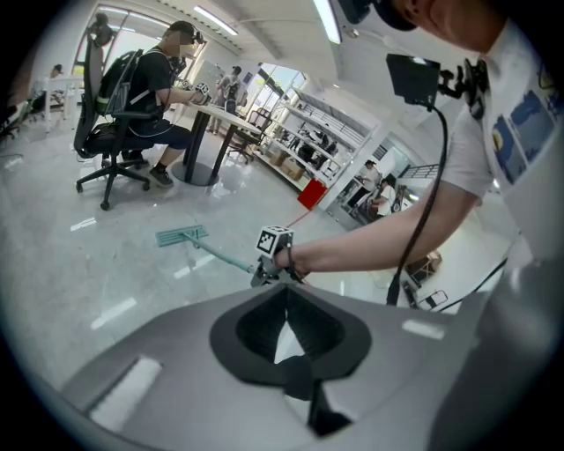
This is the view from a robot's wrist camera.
Distance of the spot at (387, 147) from the lens? Give it in feet. Use a full sentence.
The spot at (387, 147) lies at roughly 10.8 feet from the camera.
camera to the spot at (213, 188) distance pls
Give it in feet. Use a full sentence.
The spot at (213, 188) lies at roughly 4.1 feet from the camera.
Which one is more distant from the lens: the spot at (315, 169) or the spot at (223, 182)? Use a full sentence.
Of the spot at (315, 169) and the spot at (223, 182), the camera is farther from the spot at (315, 169).
How far do you reckon the spot at (223, 182) is from the spot at (290, 151)? Give it in feet. Use a full sentence.
The estimated distance from the spot at (290, 151) to the spot at (223, 182) is 4.6 feet.
How far from the spot at (315, 169) is the spot at (387, 147)? Give it in feet. Use a full sentence.
Between the spot at (387, 147) and the spot at (315, 169), the distance is 11.1 feet.
In terms of distance from the camera, by what margin does the spot at (290, 151) exceed the spot at (206, 272)? Give it in feet. Use a full sentence.
Depth-wise, the spot at (290, 151) exceeds the spot at (206, 272) by 5.1 feet.
